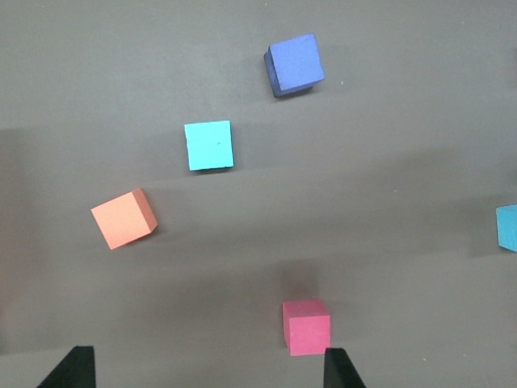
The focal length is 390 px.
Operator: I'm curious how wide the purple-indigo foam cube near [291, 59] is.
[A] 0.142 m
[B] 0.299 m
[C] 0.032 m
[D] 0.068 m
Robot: [D]
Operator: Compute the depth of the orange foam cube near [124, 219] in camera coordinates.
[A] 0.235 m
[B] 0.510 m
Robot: [B]
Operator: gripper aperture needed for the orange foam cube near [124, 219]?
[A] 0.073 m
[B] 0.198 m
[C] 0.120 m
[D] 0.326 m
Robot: [A]
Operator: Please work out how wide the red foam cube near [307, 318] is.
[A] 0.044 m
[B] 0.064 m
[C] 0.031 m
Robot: [B]
